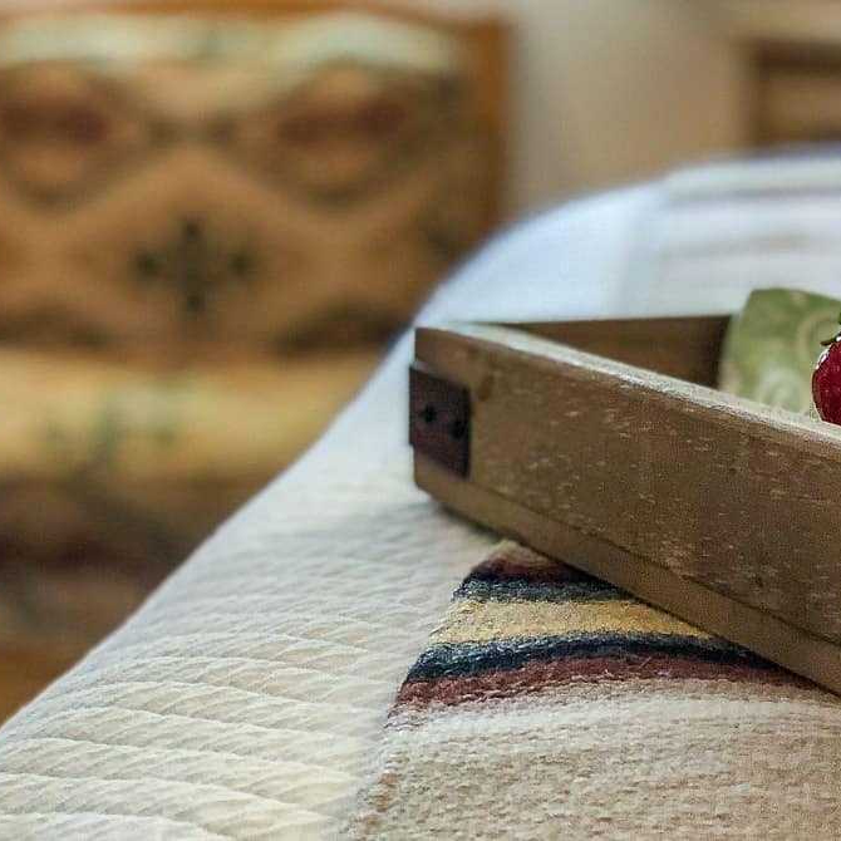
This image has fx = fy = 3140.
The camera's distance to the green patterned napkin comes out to 74 cm.
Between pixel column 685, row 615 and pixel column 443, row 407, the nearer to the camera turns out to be pixel column 685, row 615.
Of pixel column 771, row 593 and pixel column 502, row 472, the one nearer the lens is pixel column 771, row 593.
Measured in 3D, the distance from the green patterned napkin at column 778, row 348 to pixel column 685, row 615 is 13 cm.
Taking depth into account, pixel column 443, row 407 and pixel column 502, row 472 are 4 cm apart.
